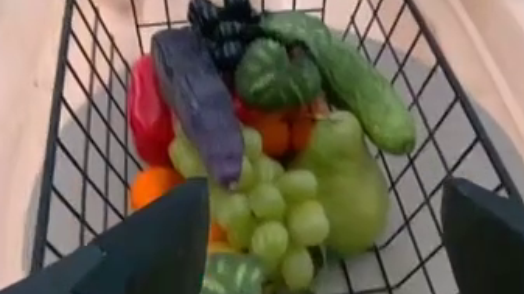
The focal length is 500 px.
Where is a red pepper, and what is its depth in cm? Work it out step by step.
Pixel: (151, 119)
Opposite edges: (135, 66), (163, 165)
Span in pixels = sqrt((163 - 135)^2 + (165 - 66)^2) = 103 px
Real span: about 7.3 cm
Distance from the camera = focal length * real span / span in pixels = 500 * 7.3 / 103 = 35.4 cm
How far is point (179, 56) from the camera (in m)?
0.312
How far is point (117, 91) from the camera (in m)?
0.438
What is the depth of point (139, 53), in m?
0.469
